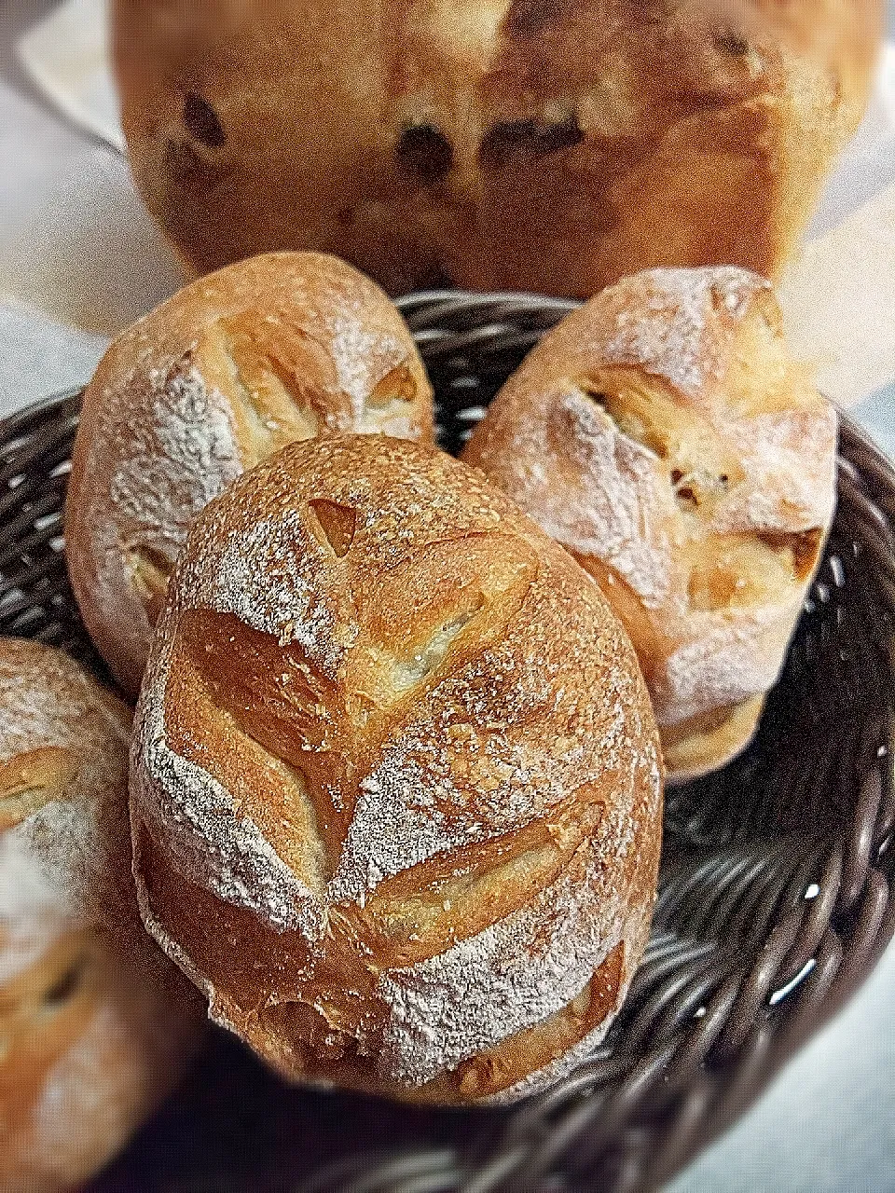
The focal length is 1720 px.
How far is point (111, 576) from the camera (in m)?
0.344
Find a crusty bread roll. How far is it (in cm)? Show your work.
Pixel: (394, 779)
Edges: (323, 440), (465, 1099)
Span in the image = √((465 - 323)² + (1099 - 440)²) = 674 px
Real span ≈ 11.0 cm
Distance from the camera = focal length × real span / span in the image = 1720 × 11.0 / 674 = 28.1 cm
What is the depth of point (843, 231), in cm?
31.0
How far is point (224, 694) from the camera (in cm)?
28.8
